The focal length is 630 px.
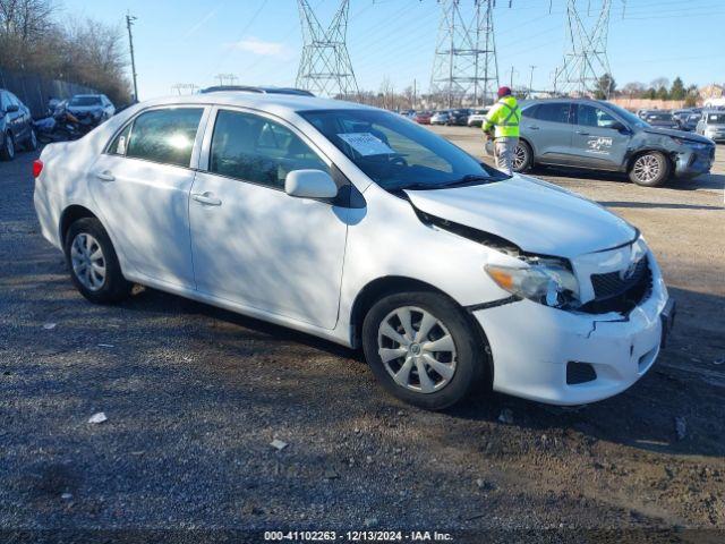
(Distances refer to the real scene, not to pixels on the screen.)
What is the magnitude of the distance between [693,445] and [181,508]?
2.57 metres

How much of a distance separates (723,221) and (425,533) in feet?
28.2

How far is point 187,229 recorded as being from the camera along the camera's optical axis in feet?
13.9

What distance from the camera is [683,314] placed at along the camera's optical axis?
204 inches

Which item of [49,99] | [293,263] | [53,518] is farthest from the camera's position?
[49,99]

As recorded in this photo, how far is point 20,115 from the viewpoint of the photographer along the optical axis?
52.9ft

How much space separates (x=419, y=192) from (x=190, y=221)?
1585 millimetres

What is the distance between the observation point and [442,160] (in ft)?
14.6

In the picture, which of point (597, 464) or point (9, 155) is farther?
point (9, 155)

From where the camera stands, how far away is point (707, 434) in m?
3.39

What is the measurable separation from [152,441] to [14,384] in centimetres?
116

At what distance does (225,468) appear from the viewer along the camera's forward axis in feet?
9.75

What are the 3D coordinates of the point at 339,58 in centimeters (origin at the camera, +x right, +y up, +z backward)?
(-183, 1680, -4950)

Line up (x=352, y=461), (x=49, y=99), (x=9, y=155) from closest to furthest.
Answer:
(x=352, y=461), (x=9, y=155), (x=49, y=99)

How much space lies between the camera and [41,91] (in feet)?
114

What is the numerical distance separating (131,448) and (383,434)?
1.27 meters

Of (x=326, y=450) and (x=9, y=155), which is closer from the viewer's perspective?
(x=326, y=450)

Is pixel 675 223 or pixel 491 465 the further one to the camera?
pixel 675 223

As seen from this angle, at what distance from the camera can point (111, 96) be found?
64.2 meters

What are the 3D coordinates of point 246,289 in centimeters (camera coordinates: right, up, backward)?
(-75, -11, -407)

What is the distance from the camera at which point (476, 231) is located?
3326 millimetres

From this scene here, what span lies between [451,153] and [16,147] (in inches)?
588

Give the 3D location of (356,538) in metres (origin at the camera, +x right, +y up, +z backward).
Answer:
(-0.02, -1.07, -2.52)
